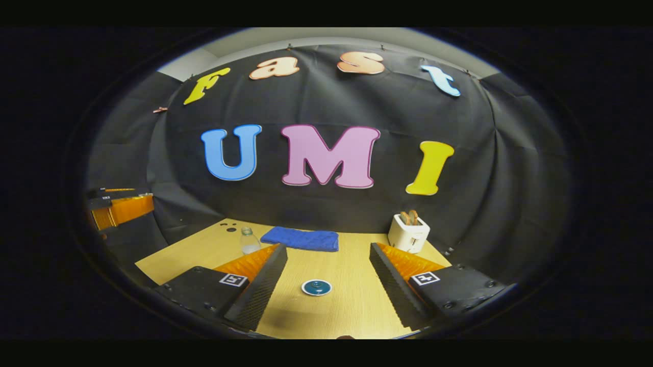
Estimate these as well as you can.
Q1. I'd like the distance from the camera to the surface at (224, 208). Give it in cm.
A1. 74.5 cm

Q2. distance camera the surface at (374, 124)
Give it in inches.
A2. 23.7 in

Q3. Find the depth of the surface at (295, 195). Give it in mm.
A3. 712 mm

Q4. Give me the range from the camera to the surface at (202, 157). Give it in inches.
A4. 25.2 in

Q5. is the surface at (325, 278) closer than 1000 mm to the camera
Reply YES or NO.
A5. YES

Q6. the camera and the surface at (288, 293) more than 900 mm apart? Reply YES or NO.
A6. NO

